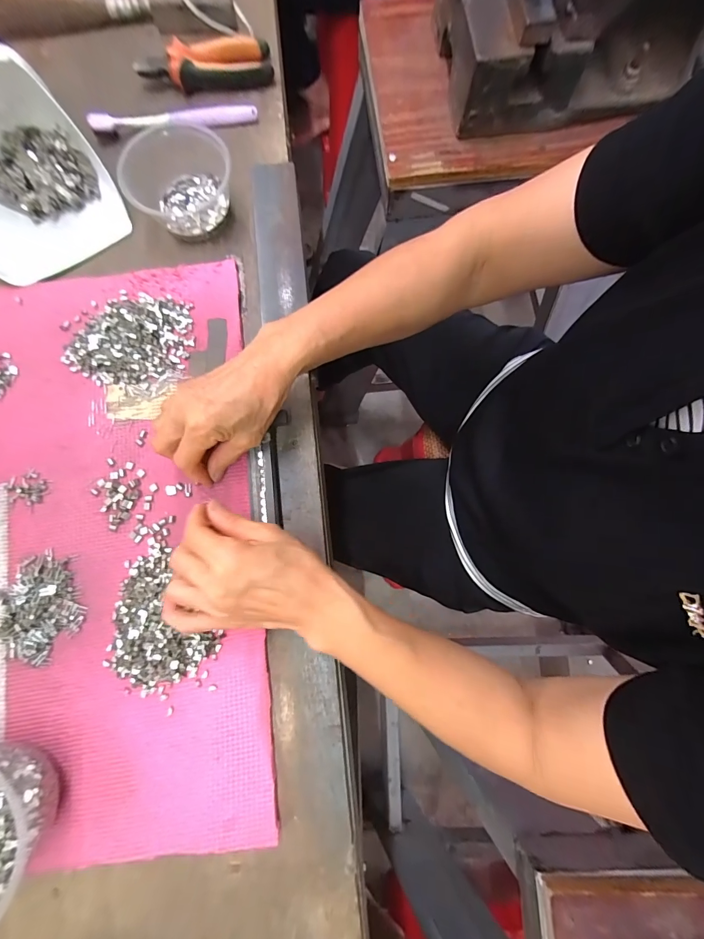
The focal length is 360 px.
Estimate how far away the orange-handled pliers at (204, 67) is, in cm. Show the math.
Opposite edges: (134, 67), (271, 61)
Physical size across the view ≈ 15.9 cm
Size in the image = √((271 − 134)² + (67 − 61)²) = 137 px
Depth = focal length × physical size ÷ size in the image = 360 × 15.9 ÷ 137 = 41.8 cm
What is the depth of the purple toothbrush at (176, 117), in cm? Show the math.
Opposite edges: (88, 126), (257, 115)
Physical size across the view ≈ 19.1 cm
Size in the image = √((257 − 88)² + (126 − 115)²) = 169 px
Depth = focal length × physical size ÷ size in the image = 360 × 19.1 ÷ 169 = 40.7 cm
